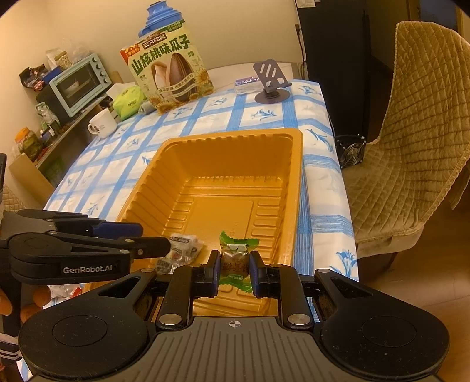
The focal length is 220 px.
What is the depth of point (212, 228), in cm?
28.9
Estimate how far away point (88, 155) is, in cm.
62.4
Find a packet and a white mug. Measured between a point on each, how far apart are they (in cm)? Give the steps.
Packet: pixel (234, 249), depth ≈ 13.4 cm
White mug: pixel (102, 125), depth ≈ 62.7 cm
Gap across the image ≈ 54.5 cm
Depth gap = 62.7 − 13.4 = 49.3 cm
Total distance = √(gap across the image² + depth gap²) = √(54.5² + 49.3²) = 73.5 cm
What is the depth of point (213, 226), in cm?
29.0
